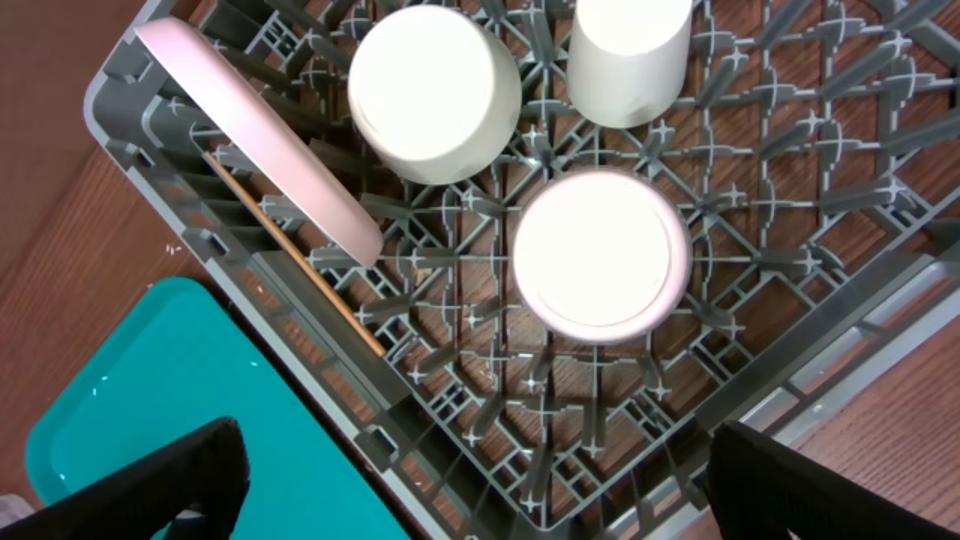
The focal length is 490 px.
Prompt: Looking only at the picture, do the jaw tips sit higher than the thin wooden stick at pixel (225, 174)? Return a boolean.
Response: False.

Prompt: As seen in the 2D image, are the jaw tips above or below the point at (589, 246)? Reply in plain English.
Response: The jaw tips appear below the point at (589, 246) in the 2D image.

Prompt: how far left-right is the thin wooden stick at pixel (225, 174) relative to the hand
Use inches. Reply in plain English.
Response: It's 8.8 inches to the left.

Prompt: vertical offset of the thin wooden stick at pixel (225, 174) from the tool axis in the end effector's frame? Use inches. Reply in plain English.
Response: Shift 1.2 inches down.

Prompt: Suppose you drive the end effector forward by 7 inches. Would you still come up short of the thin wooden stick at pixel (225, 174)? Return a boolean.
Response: true

